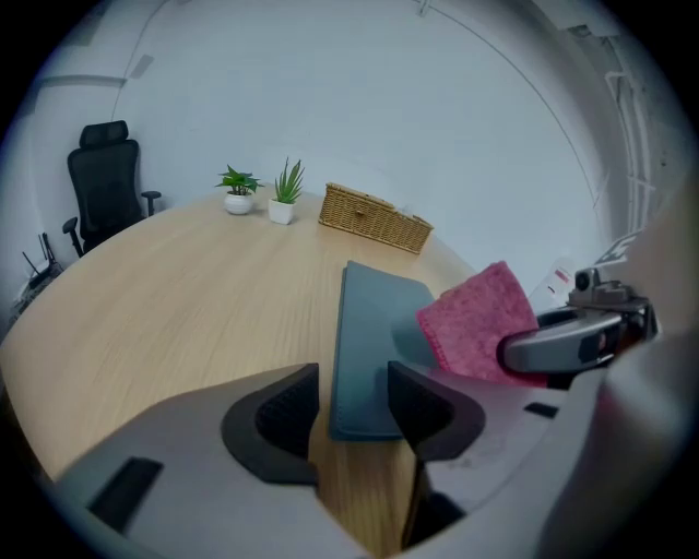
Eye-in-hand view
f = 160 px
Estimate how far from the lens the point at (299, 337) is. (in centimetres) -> It's about 14.2 centimetres away.
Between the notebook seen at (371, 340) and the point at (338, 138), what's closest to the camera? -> Closer: the notebook seen at (371, 340)
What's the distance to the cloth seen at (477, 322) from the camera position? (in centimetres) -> I'd say 10.0 centimetres.
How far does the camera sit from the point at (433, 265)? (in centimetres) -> 43.0 centimetres from the camera.
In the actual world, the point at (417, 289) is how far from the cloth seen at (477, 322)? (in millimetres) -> 160 millimetres
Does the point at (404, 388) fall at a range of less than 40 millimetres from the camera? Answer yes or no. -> no
